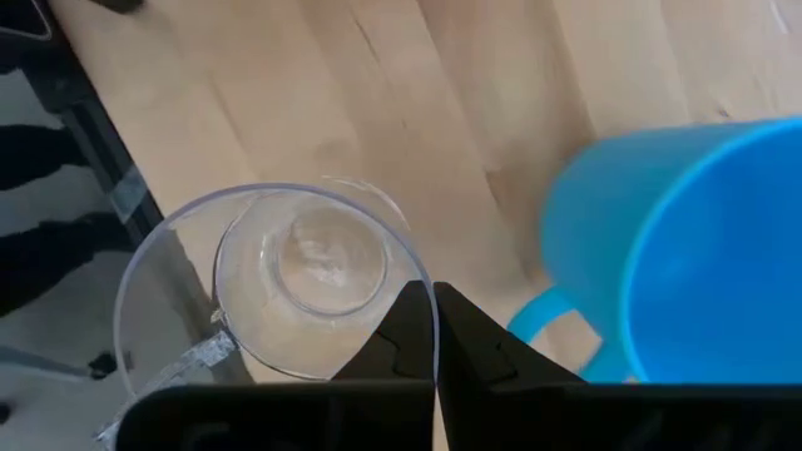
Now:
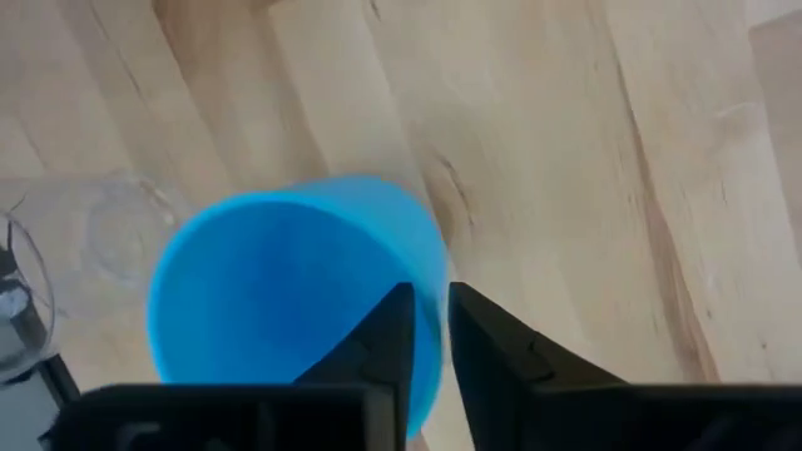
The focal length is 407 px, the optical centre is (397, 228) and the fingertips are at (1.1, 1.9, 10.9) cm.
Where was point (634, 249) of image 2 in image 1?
out of view
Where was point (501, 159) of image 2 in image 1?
[783, 103]
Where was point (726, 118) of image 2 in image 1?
out of view
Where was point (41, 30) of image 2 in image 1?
out of view
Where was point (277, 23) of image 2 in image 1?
out of view
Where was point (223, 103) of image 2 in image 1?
[477, 59]
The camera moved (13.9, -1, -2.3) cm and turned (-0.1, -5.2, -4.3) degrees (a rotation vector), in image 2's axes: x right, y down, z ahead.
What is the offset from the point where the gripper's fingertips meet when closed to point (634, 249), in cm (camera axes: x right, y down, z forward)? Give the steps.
Same point in image 1: out of view, so can't triangulate
Depth ≈ 17.9 cm
Right of the camera ≈ 10.6 cm
Down from the camera ≈ 1.0 cm
Offset = (right, down, depth) - fingertips = (10.6, 1.0, 17.9) - (1.1, 1.9, 10.9) = (9.5, -0.9, 7.0) cm
Between the fingers? no
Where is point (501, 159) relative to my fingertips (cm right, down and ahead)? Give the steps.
Same point in image 1: (783, 103)
Lens distortion: small
Corrected for the turn = (783, 103) rotated by (0.1, 5.2, 4.3) degrees = (870, 123)
Shift in x = 870 - 501 = 369 px
Pixels from centre = 870 - 397 = 473 px
Depth = (focal length × move right - pixels from centre × move ahead) / shift = (407 × 13.9 - 473 × (-2.3)) / 369 = (5657.3 - (-1087.9)) / 369 = 6745.2 / 369 = 18.3 cm
Right of the camera = (x - centre x) × depth / focal length = (501 - 397) × 18.3 / 407 = 4.7 cm
Down from the camera = (y - centre y) × depth / focal length = (159 - 228) × 18.3 / 407 = -3.1 cm
Offset = (right, down, depth) - fingertips = (4.7, -3.1, 18.3) - (1.1, 1.9, 10.9) = (3.6, -5.0, 7.4) cm
Between the fingers? no
